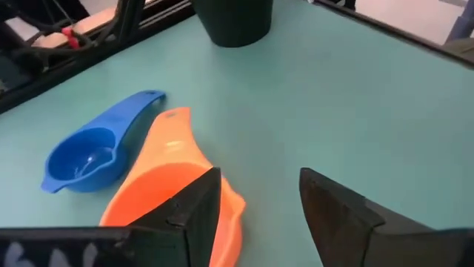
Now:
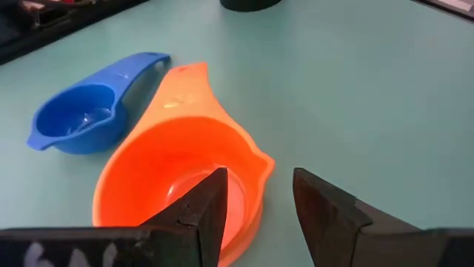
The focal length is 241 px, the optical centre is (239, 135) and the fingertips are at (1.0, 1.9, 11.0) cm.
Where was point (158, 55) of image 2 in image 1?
[156, 94]
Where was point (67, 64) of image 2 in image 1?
[73, 104]
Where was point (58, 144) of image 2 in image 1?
[68, 186]
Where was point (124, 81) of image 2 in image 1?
[124, 123]
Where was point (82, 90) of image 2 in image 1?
[86, 134]
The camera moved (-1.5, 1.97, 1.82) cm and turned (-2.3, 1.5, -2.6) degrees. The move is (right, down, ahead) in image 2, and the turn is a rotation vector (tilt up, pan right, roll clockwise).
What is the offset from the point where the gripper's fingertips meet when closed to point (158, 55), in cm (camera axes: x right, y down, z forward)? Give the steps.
Match in image 1: (156, 94)
Lens distortion: small
With the camera's turn undone = (156, 94) rotated by (2.3, -1.5, 2.6) degrees = (150, 80)
Parallax in y = 80 - 55 = 25 px
Pixels from centre = 80 - 135 = -55 px
Depth = (focal length · move down - pixels from centre · move ahead) / parallax = (241 · 1.97 - (-55) · 1.82) / 25 = (474.77 - (-100.1)) / 25 = 574.87 / 25 = 23.0 cm
Right of the camera = (x - centre x) · depth / focal length = (158 - 239) · 23.0 / 241 = -7.7 cm
Down from the camera = (y - centre y) · depth / focal length = (55 - 135) · 23.0 / 241 = -7.6 cm
From the fingertips = (right, down, depth) - fingertips = (-7.7, -7.6, 23.0) - (1.0, 1.9, 11.0) = (-8.7, -9.5, 12.0) cm
Between the fingers? no
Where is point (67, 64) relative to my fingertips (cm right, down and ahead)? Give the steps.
Match in image 1: (73, 104)
Lens distortion: small
With the camera's turn undone = (73, 104) rotated by (2.3, -1.5, 2.6) degrees = (64, 86)
Parallax in y = 86 - 64 = 22 px
Pixels from centre = 86 - 135 = -49 px
Depth = (focal length · move down - pixels from centre · move ahead) / parallax = (241 · 1.97 - (-49) · 1.82) / 22 = (474.77 - (-89.18)) / 22 = 563.95 / 22 = 25.6 cm
Right of the camera ≈ -18.5 cm
Down from the camera ≈ -7.7 cm
From the fingertips = (right, down, depth) - fingertips = (-18.5, -7.7, 25.6) - (1.0, 1.9, 11.0) = (-19.5, -9.6, 14.6) cm
Between the fingers? no
